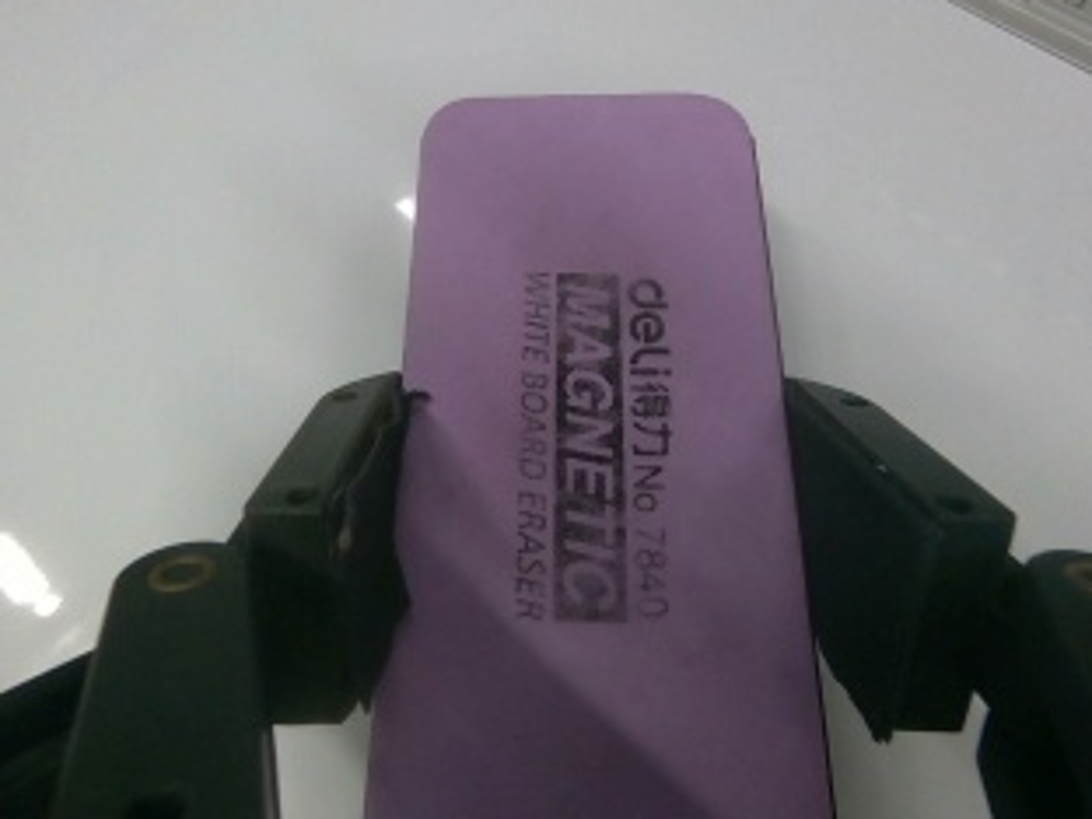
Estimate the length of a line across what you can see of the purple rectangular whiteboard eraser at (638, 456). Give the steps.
Physical size ≈ 4.2 cm
Opposite edges: (404, 456), (785, 456)
Apparent size = 785 − 404 = 381 px
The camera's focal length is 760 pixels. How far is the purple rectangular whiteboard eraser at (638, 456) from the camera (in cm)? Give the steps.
Depth = focal length × physical size ÷ apparent size = 760 × 4.2 ÷ 381 = 8.4 cm
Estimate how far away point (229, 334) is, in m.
0.136
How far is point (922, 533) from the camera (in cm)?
6.5
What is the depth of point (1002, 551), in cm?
6.4
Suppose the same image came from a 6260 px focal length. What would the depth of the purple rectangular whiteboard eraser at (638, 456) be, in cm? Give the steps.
Depth = focal length × physical size ÷ apparent size = 6260 × 4.2 ÷ 381 = 69.0 cm
